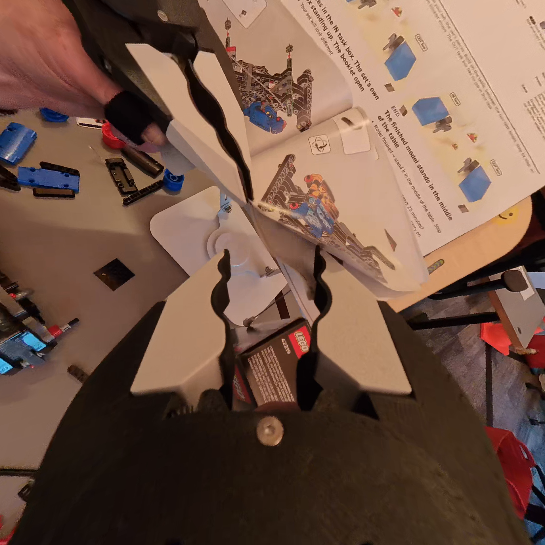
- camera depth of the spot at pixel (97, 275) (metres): 0.293
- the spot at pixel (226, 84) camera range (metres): 0.164
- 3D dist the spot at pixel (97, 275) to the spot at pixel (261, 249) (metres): 0.249
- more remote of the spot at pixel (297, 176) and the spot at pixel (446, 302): spot at pixel (446, 302)
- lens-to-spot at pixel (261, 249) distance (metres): 0.430
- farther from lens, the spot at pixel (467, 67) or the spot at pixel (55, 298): spot at pixel (55, 298)
